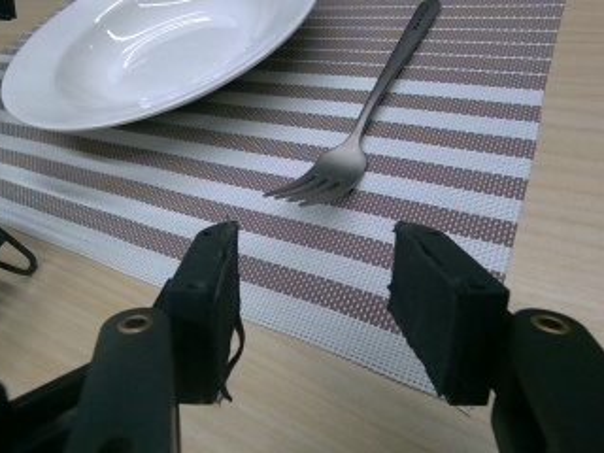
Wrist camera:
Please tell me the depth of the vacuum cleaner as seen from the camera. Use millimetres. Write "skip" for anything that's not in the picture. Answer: skip
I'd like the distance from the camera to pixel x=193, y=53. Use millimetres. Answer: 275 millimeters.
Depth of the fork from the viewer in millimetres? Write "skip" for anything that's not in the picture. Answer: 200 millimeters.
